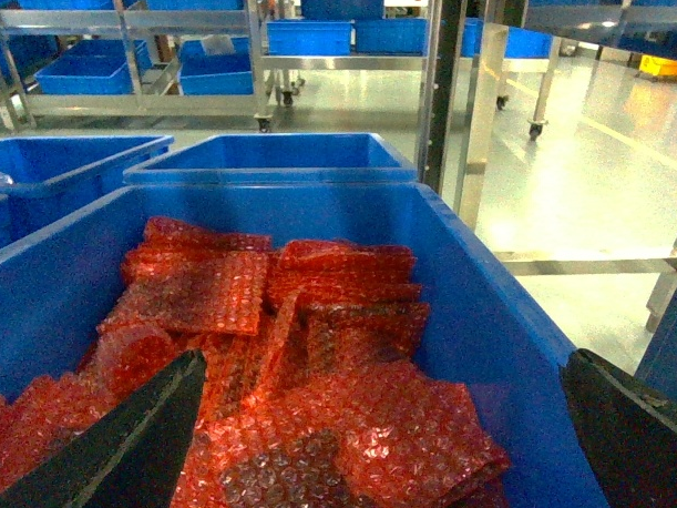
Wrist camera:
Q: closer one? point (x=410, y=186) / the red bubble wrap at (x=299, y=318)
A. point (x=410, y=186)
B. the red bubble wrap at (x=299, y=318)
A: B
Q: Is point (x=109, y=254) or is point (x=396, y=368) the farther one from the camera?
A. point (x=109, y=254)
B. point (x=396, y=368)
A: A
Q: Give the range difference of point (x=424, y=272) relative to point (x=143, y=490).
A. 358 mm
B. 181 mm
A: A
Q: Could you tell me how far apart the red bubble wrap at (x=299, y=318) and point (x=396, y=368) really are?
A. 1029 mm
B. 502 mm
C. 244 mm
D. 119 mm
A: D
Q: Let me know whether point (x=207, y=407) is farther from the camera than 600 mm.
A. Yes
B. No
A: B
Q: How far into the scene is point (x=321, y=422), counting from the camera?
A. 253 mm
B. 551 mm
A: A
